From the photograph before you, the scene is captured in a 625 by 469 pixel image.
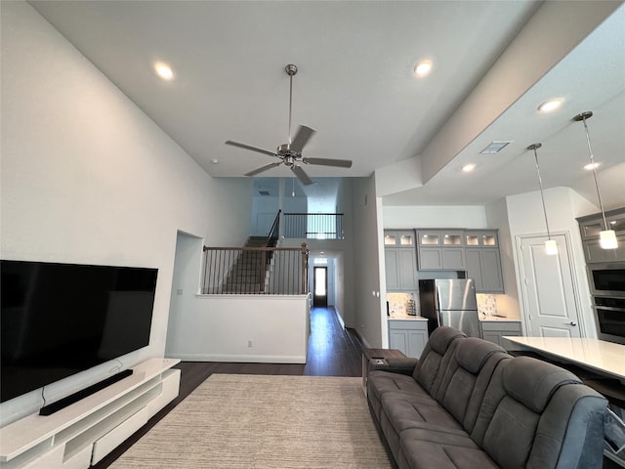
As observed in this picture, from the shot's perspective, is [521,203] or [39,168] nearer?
[39,168]

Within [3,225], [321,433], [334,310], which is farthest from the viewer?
[334,310]

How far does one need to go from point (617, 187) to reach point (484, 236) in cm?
194

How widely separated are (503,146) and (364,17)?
2305 mm

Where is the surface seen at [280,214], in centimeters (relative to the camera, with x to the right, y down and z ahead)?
(-118, -74, 900)

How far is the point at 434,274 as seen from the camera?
5266 millimetres

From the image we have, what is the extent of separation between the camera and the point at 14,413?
1838 mm

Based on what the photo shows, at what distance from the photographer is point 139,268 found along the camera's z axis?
2971mm

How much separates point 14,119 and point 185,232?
2581 mm

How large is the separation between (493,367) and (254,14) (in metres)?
3.43

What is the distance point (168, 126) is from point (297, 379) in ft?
14.0

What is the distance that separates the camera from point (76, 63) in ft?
7.65

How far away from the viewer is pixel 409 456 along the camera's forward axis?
1.53 metres

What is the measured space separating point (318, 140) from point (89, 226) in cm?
306

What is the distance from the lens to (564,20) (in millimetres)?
1737

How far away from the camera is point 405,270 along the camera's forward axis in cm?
506

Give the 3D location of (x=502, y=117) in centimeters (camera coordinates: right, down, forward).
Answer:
(193, -118, 246)

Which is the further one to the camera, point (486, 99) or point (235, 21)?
point (486, 99)

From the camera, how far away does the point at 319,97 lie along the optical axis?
114 inches

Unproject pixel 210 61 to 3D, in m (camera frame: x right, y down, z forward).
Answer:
(-1.02, -1.74, 2.43)

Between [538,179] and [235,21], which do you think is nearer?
[235,21]

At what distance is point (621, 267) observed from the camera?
11.7 feet

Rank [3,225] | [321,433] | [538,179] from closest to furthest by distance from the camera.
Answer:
[3,225] → [321,433] → [538,179]
